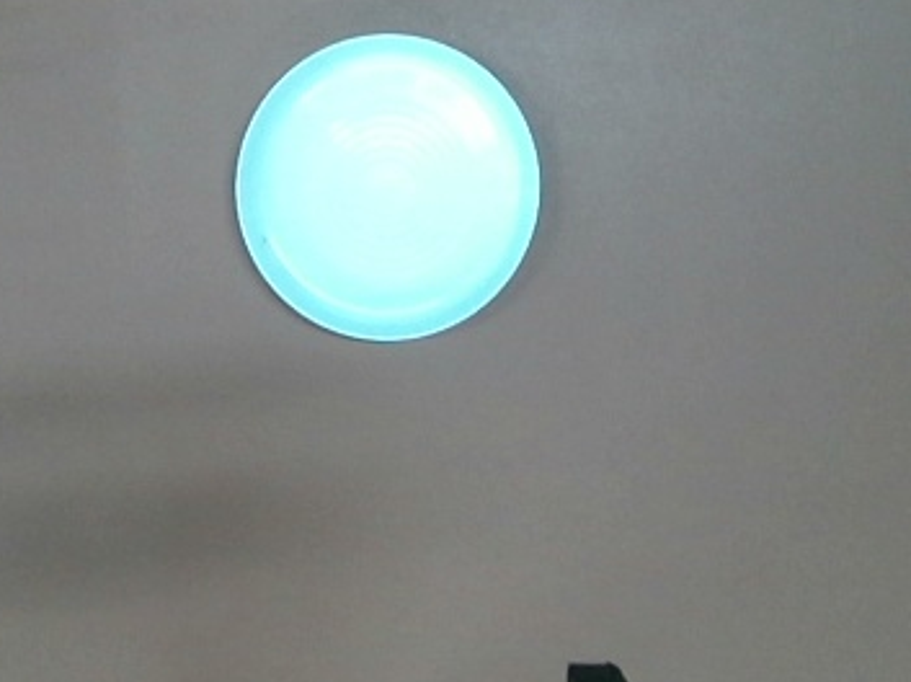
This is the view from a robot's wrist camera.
the round pale blue plate physical width (inches):
7.4
the round pale blue plate depth value (inches):
24.5
